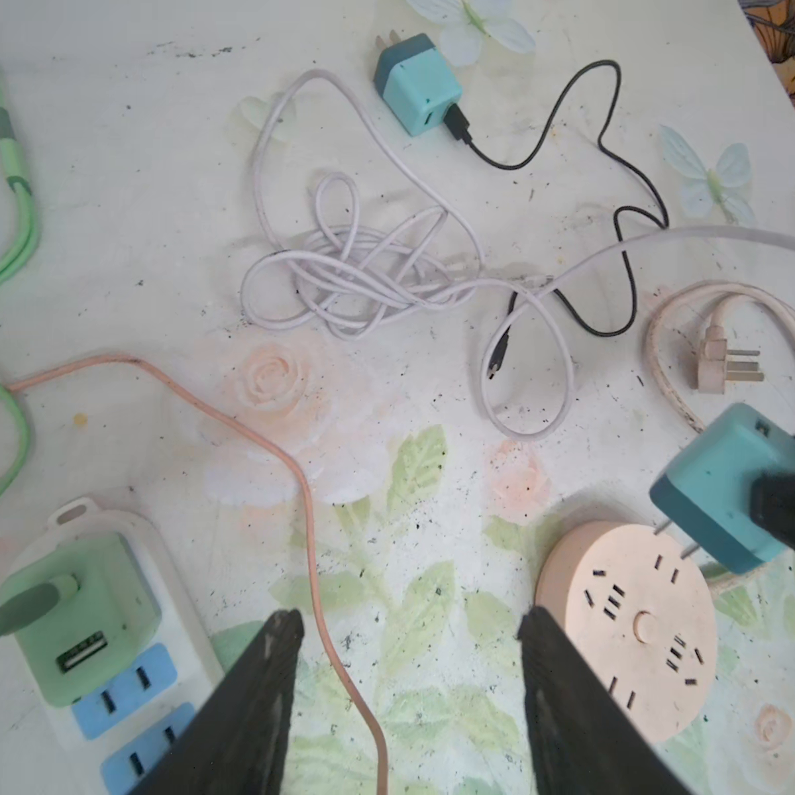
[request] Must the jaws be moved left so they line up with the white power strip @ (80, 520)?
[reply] Yep
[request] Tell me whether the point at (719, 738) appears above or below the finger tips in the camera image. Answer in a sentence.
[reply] In the camera image, the point at (719, 738) is below the finger tips.
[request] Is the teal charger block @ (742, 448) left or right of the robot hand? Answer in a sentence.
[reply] To reach the teal charger block @ (742, 448), the hand has to go right.
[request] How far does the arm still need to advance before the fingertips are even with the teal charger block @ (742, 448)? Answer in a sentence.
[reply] In the gripper's forward direction, the gap from the tips to the teal charger block @ (742, 448) measures 6.5 centimeters.
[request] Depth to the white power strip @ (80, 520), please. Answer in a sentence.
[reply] From where the picture was taken, the white power strip @ (80, 520) is about 19.4 centimeters away.
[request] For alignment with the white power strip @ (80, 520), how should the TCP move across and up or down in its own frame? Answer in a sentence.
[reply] The alignment correction needed for the white power strip @ (80, 520) in the gripper's frame is 14.1 centimeters to the left and 4.9 centimeters down.
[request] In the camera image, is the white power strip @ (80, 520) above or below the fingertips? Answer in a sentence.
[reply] In the camera image, the white power strip @ (80, 520) is above the fingertips.
